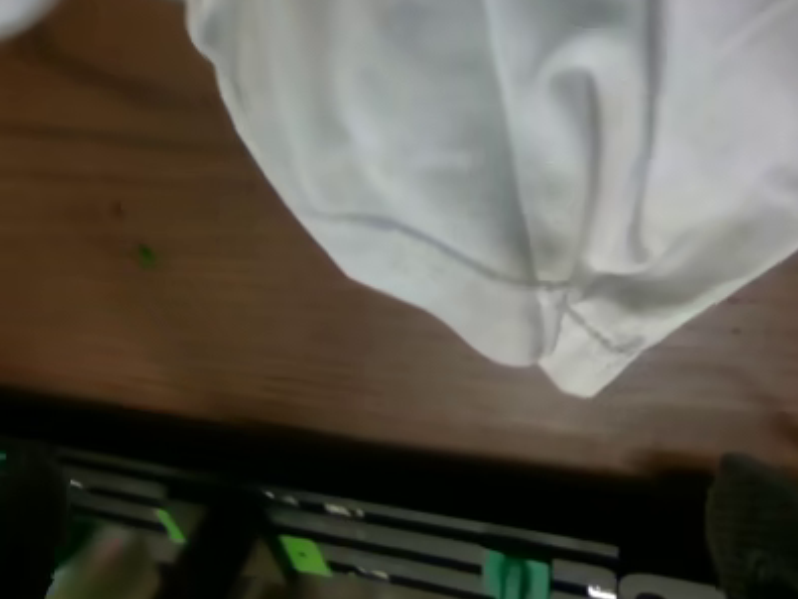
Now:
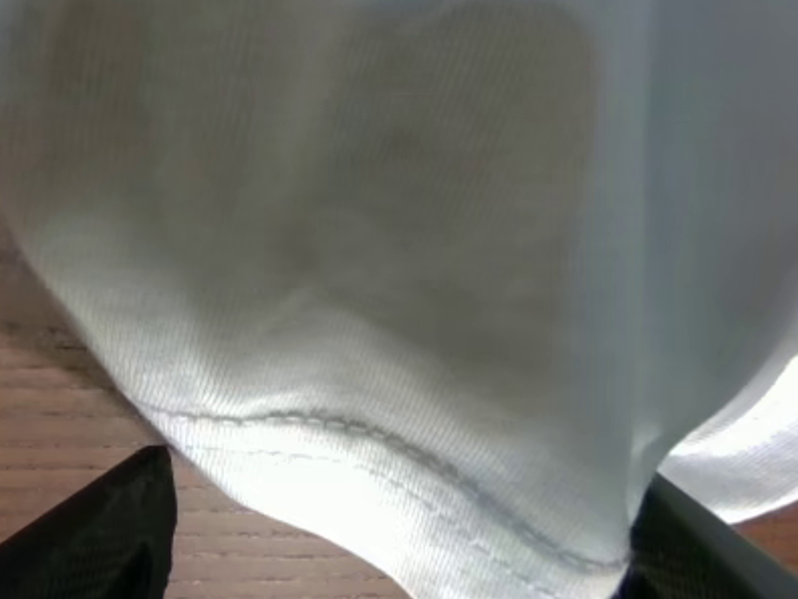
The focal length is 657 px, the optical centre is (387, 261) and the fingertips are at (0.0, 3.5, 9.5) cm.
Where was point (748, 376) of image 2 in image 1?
[595, 194]
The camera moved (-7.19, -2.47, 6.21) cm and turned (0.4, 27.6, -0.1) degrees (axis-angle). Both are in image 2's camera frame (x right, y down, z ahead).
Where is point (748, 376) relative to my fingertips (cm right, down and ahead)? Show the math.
In image 1: (595, 194)
Lens distortion: small
Without the rotation = (595, 194) rotated by (-0.4, -27.6, 0.1) degrees = (271, 201)
Parallax in x = 271 - 748 = -477 px
Pixels from centre = 271 - 387 = -116 px
Depth = (focal length * move right - pixels from centre * move ahead) / parallax = (657 * (-7.19) - (-116) * 6.21) / (-477) = (-4723.83 - (-720.36)) / (-477) = -4003.47 / (-477) = 8.4 cm
Right of the camera = (x - centre x) * depth / focal length = (748 - 387) * 8.4 / 657 = 4.6 cm
Down from the camera = (y - centre y) * depth / focal length = (376 - 261) * 8.4 / 657 = 1.5 cm
From the fingertips = (right, down, depth) - fingertips = (4.6, 1.5, 8.4) - (0.0, 3.5, 9.5) = (4.6, -2.0, -1.1) cm
Between the fingers? no
